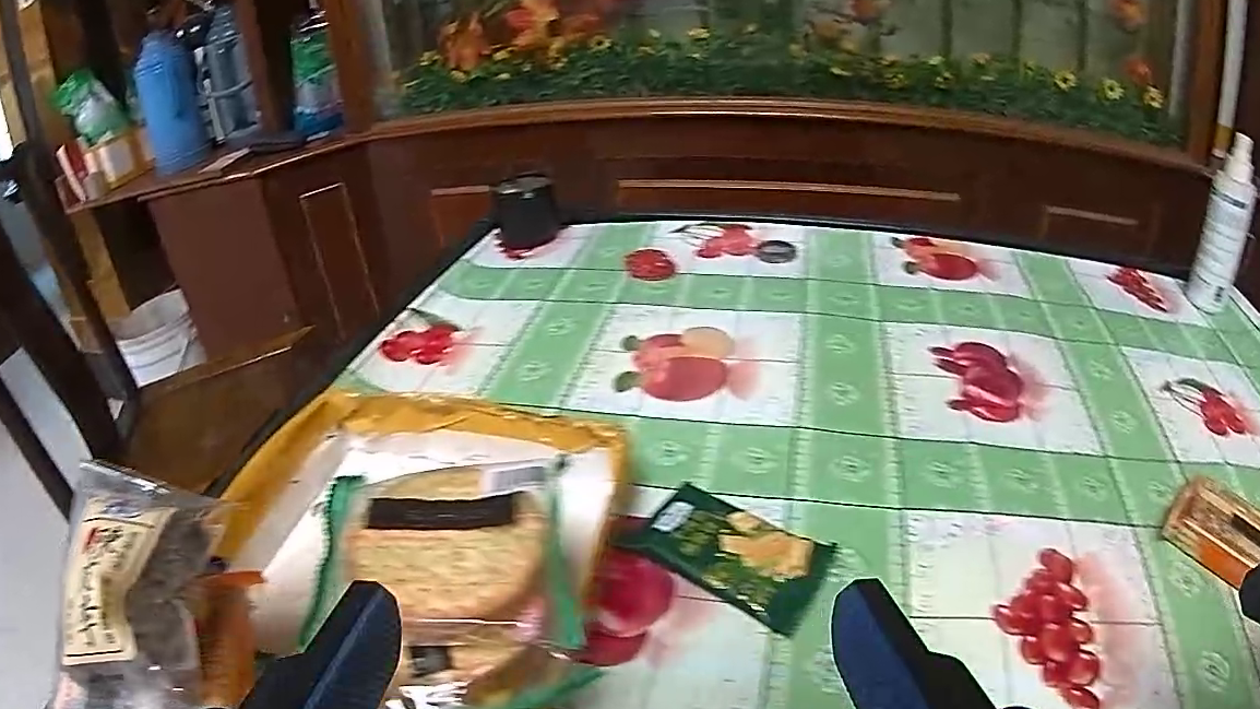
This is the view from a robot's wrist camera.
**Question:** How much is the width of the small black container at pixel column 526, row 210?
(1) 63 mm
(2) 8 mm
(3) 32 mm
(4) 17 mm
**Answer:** 1

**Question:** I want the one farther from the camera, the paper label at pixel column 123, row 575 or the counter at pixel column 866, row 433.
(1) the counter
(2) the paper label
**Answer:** 1

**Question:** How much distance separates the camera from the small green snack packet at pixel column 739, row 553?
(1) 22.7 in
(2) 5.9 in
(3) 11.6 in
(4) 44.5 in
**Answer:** 3

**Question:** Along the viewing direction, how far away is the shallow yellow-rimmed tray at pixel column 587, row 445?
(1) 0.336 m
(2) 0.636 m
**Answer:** 1

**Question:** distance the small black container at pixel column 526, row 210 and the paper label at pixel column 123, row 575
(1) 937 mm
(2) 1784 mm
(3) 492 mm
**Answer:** 3

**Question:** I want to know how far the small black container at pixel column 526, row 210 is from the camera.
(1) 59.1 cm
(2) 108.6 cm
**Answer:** 1

